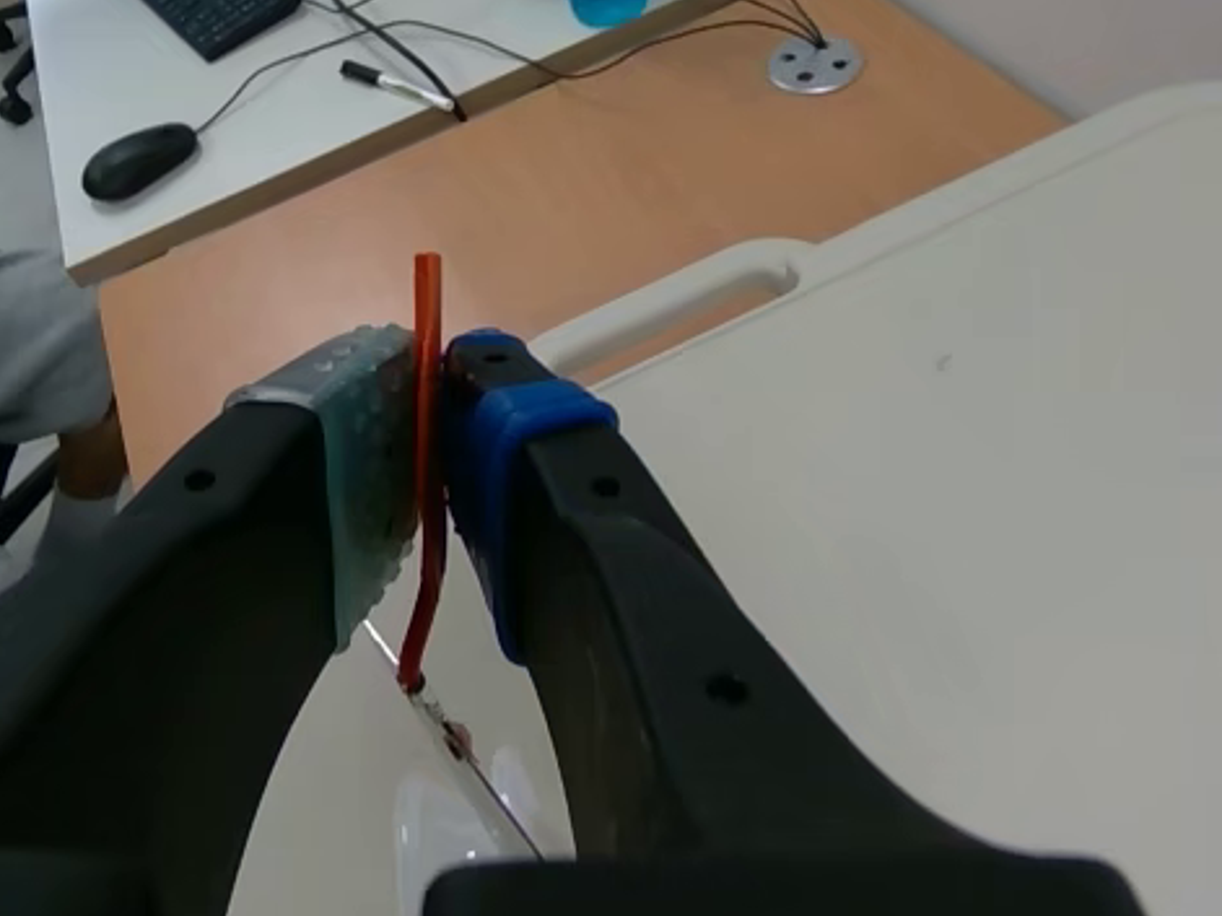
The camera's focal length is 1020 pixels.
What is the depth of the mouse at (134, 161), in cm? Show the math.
Physical size ≈ 10.4 cm
Opposite edges: (87, 193), (186, 127)
Size in pixels = sqrt((186 - 87)^2 + (193 - 127)^2) = 119 px
Depth = focal length * physical size / size in pixels = 1020 * 10.4 / 119 = 89.1 cm
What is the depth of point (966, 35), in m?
0.785
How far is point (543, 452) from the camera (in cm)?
9.7
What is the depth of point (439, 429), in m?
0.126
